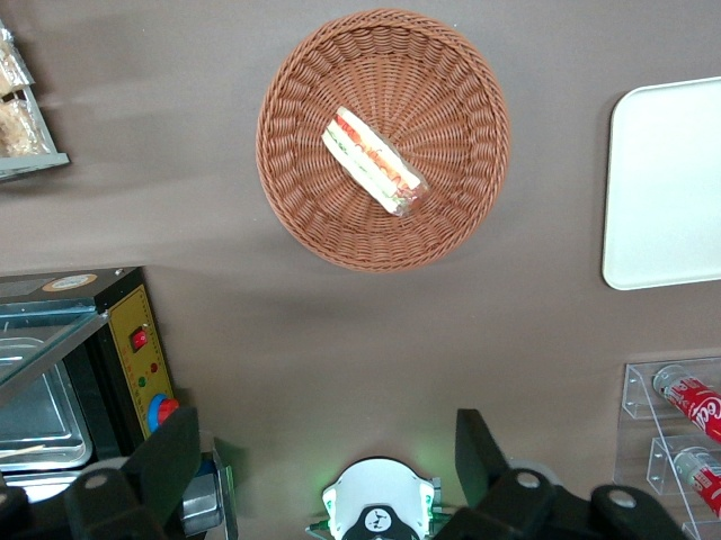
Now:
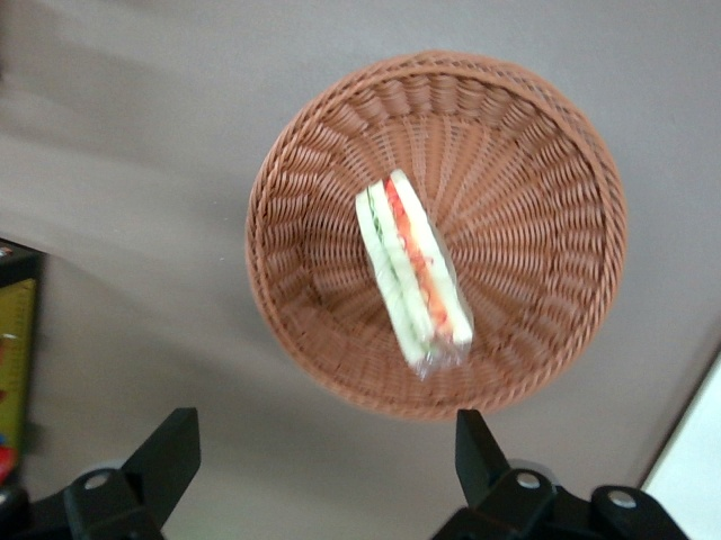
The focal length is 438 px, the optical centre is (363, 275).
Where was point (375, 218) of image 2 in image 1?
[339, 143]
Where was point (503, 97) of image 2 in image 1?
[382, 31]
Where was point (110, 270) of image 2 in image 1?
[187, 259]
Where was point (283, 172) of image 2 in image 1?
[270, 140]
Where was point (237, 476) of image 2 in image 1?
[327, 368]
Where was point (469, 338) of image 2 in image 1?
[419, 183]
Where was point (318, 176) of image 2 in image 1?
[293, 134]
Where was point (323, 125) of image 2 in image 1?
[282, 99]
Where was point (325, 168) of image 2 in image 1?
[295, 128]
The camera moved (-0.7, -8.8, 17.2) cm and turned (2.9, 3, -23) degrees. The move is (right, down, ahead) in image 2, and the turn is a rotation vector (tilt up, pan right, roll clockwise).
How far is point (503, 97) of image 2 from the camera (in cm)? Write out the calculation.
Match in image 1: (382, 31)
Lens distortion: small
With the camera's turn undone = (382, 31) rotated by (-2.9, -3, 23) degrees = (446, 81)
Shift in x = 446 - 503 = -57 px
Pixels from centre = 446 - 363 = 83 px
Depth = (focal length * move right - pixels from centre * move ahead) / shift = (438 * (-0.7) - 83 * 17.2) / (-57) = (-306.6 - 1427.6) / (-57) = -1734.2 / (-57) = 30.4 cm
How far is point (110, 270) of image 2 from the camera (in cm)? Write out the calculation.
Match in image 1: (187, 259)
Lens distortion: small
With the camera's turn undone = (187, 259) rotated by (-2.9, -3, 23) degrees = (178, 207)
Shift in x = 178 - 110 = 68 px
Pixels from centre = 178 - 363 = -185 px
Depth = (focal length * move right - pixels from centre * move ahead) / shift = (438 * (-0.7) - (-185) * 17.2) / 68 = (-306.6 - (-3182)) / 68 = 2875.4 / 68 = 42.3 cm
